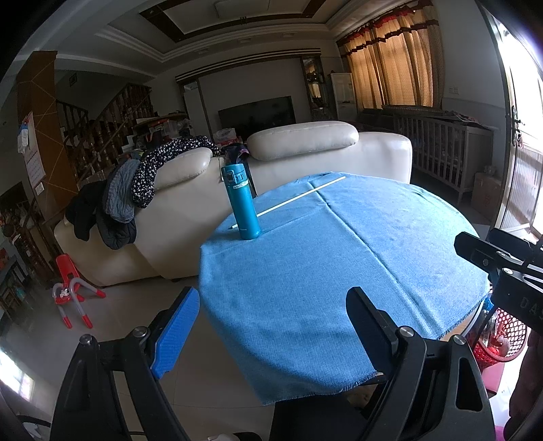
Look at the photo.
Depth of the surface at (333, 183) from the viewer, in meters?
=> The depth of the surface at (333, 183) is 0.863m.
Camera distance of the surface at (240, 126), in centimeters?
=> In this image, the depth of the surface at (240, 126) is roughly 418.9cm.
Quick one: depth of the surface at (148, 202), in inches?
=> In camera coordinates, the surface at (148, 202) has a depth of 34.3in.
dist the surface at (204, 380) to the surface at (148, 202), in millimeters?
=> The distance separating the surface at (204, 380) and the surface at (148, 202) is roughly 902mm.
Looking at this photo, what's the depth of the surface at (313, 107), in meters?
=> Along the camera's viewing axis, the surface at (313, 107) is 4.143m out.
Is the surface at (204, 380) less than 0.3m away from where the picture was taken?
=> No
